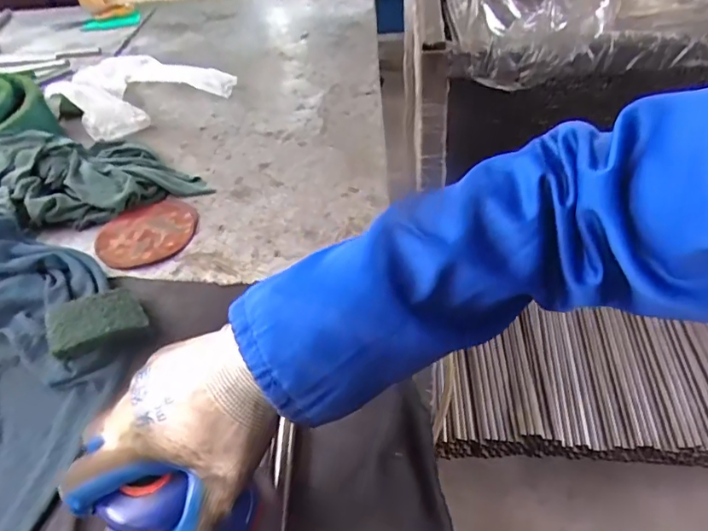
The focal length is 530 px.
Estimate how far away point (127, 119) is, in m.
0.908
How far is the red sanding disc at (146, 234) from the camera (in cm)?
65.0
